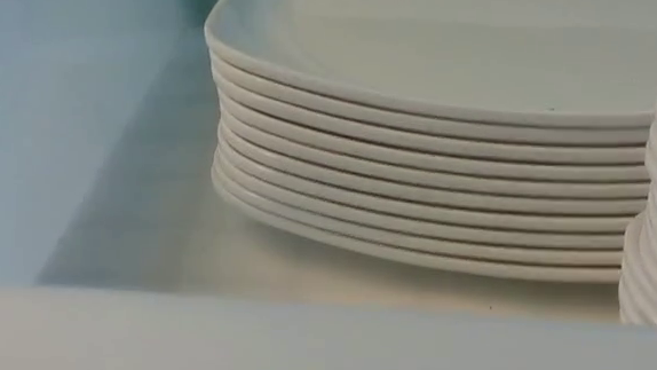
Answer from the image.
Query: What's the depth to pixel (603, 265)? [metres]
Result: Its depth is about 0.366 metres.
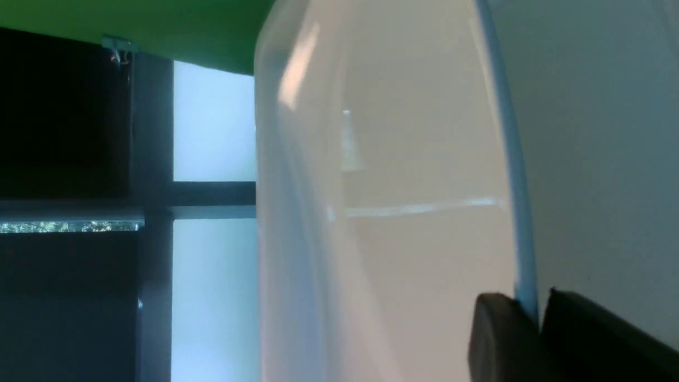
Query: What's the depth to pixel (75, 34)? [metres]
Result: Its depth is about 0.444 metres.
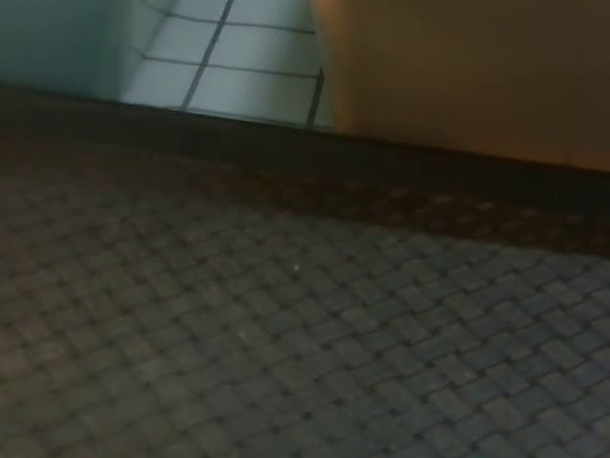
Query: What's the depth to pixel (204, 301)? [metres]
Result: Its depth is about 0.355 metres.
